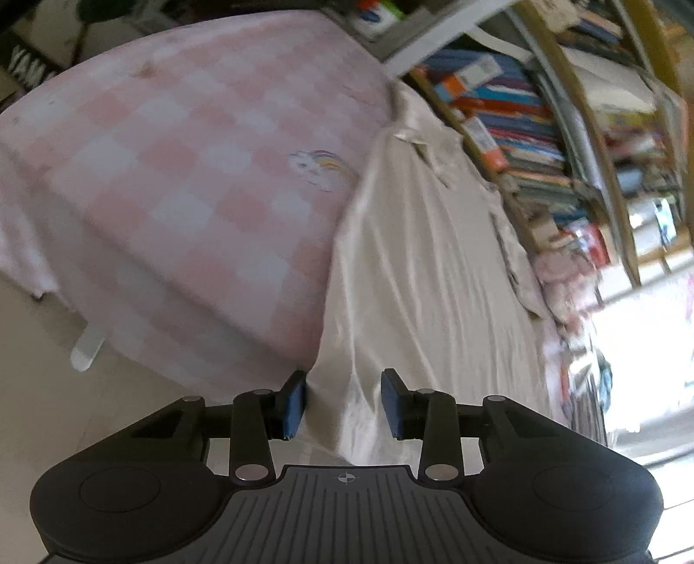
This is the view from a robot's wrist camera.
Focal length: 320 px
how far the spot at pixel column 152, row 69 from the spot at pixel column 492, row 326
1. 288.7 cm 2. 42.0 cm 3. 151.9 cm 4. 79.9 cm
2.
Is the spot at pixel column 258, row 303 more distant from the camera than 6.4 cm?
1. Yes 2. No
1.
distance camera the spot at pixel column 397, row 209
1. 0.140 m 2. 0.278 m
2.
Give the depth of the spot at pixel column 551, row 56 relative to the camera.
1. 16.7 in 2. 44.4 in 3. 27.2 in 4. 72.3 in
1.
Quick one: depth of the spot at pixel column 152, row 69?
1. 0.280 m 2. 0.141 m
2.
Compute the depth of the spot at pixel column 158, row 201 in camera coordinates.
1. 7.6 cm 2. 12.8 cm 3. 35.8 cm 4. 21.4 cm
2.
